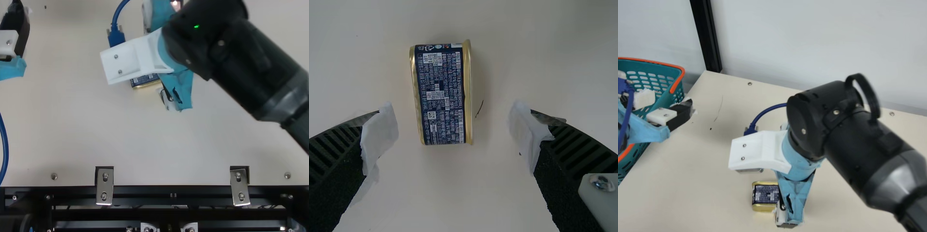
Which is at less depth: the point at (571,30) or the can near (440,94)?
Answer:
The can near (440,94) sits closer.
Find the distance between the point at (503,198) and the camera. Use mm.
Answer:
275 millimeters.
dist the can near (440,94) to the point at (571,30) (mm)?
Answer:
The distance is about 172 millimeters.
